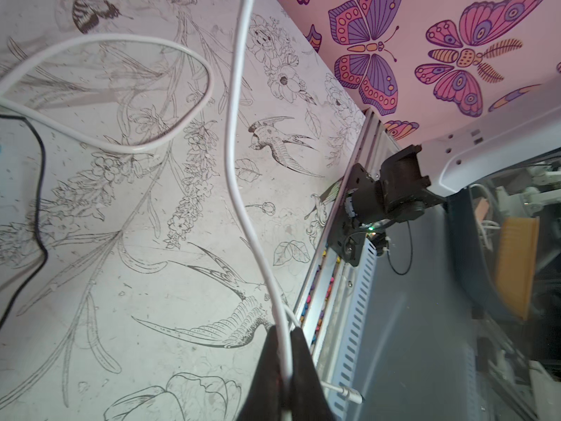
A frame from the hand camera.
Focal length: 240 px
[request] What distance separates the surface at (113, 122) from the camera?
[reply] ~25.0 centimeters.
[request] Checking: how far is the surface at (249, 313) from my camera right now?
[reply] ~27.6 centimeters.
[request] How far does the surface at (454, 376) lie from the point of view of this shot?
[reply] ~47.5 centimeters.
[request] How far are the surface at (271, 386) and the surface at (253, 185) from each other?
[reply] ~27.6 centimeters.
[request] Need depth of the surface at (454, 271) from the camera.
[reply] ~60.6 centimeters.
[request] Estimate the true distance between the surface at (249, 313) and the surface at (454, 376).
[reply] ~48.3 centimeters.
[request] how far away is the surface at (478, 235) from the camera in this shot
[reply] ~56.4 centimeters.
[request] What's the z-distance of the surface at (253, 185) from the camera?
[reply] ~32.8 centimeters.
